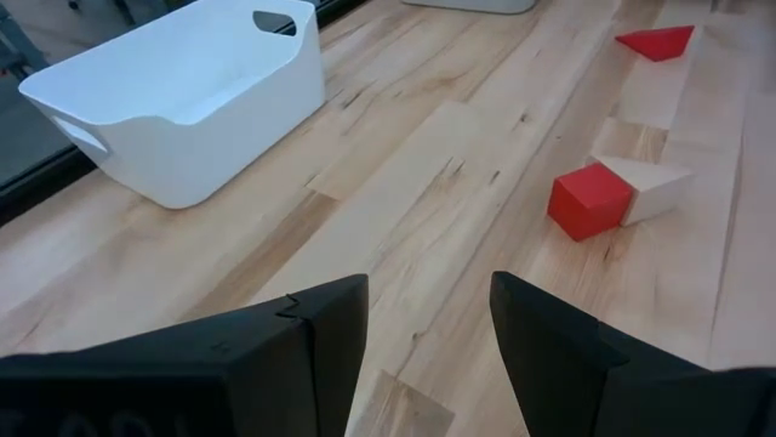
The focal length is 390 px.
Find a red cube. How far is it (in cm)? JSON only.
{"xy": [591, 194], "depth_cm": 21.9}
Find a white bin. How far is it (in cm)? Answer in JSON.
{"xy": [173, 102], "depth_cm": 37.7}
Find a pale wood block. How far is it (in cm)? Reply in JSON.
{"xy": [658, 182], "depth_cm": 21.9}
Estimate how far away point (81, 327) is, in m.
0.233
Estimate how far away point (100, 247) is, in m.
0.278
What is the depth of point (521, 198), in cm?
26.5
